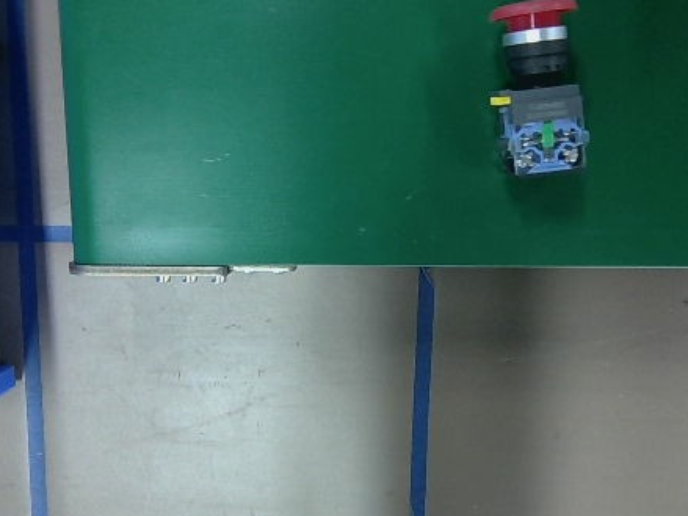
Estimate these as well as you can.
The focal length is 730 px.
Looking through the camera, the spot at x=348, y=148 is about 365 mm away.
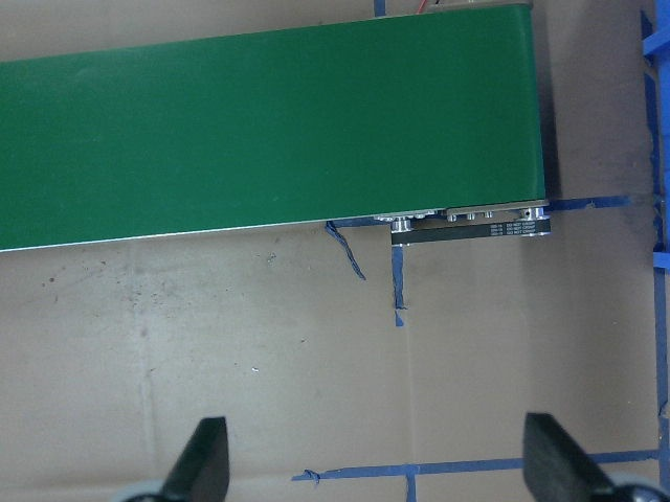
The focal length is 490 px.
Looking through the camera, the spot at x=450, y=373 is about 456 mm away.
